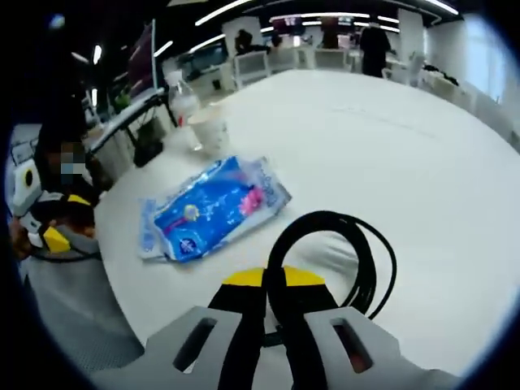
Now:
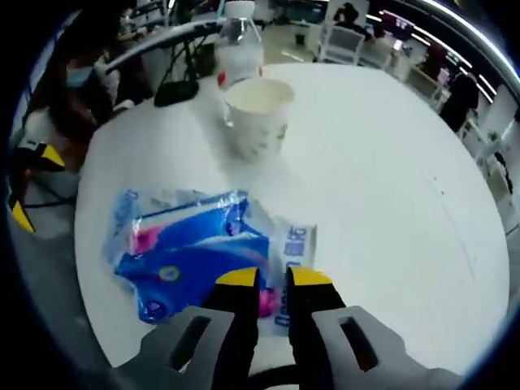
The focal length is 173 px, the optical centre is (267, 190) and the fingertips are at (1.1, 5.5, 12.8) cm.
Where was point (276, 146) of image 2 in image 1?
[226, 138]
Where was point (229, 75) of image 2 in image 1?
[184, 115]
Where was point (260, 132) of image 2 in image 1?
[215, 131]
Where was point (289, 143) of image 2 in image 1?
[235, 138]
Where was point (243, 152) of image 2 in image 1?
[210, 153]
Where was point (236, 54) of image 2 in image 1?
[184, 102]
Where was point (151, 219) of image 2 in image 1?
[169, 203]
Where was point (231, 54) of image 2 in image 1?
[181, 103]
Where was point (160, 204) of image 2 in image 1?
[171, 197]
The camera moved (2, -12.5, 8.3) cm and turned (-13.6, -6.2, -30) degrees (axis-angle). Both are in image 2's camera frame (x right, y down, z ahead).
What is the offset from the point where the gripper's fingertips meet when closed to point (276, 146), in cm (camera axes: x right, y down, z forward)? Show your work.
In image 1: (226, 138)
Lens distortion: too large to triangulate
Estimated depth ≈ 17.9 cm
Right of the camera = (x - centre x) × depth / focal length = (276 - 267) × 17.9 / 173 = 0.9 cm
Down from the camera = (y - centre y) × depth / focal length = (146 - 190) × 17.9 / 173 = -4.6 cm
From the fingertips = (right, down, depth) - fingertips = (0.9, -4.6, 17.9) - (1.1, 5.5, 12.8) = (-0.2, -10.1, 5.1) cm
Between the fingers? no
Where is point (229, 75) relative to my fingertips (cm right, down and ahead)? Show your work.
In image 1: (184, 115)
Lens distortion: too large to triangulate
Estimated depth ≈ 15.7 cm
Right of the camera ≈ -4.2 cm
Down from the camera ≈ -12.6 cm
From the fingertips = (right, down, depth) - fingertips = (-4.2, -12.6, 15.7) - (1.1, 5.5, 12.8) = (-5.3, -18.1, 2.9) cm
Between the fingers? no
